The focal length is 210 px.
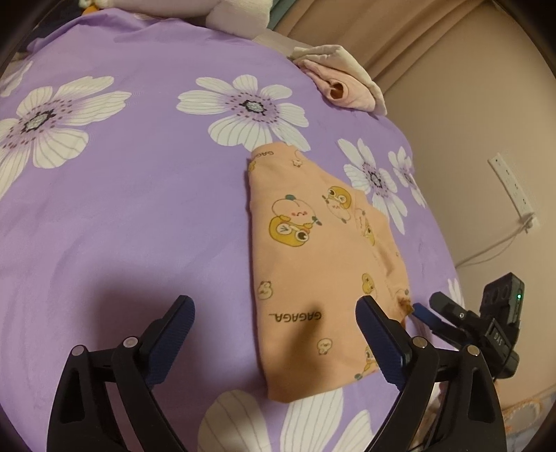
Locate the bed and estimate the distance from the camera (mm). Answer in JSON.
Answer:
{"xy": [139, 215], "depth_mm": 136}

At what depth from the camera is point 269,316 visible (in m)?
0.137

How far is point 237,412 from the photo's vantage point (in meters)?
0.103

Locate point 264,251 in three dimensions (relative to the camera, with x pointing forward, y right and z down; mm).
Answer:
(160, -9, 10)

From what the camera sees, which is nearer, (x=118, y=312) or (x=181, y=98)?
(x=118, y=312)

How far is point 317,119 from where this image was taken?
39.9 centimetres

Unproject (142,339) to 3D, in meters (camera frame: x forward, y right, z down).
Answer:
(0.069, -0.056, 0.042)

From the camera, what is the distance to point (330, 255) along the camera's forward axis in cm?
17.3

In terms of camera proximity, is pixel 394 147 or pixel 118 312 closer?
pixel 118 312

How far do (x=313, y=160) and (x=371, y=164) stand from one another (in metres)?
0.228

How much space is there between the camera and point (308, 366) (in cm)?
12.8

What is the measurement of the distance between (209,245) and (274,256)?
0.162ft

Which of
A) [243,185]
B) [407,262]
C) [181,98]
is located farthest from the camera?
[407,262]

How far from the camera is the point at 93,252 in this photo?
10.4 cm

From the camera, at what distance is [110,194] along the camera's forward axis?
128mm

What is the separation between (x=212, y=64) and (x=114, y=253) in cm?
40.4

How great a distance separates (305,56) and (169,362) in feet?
2.270

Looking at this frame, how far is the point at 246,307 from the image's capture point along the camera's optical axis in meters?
0.146
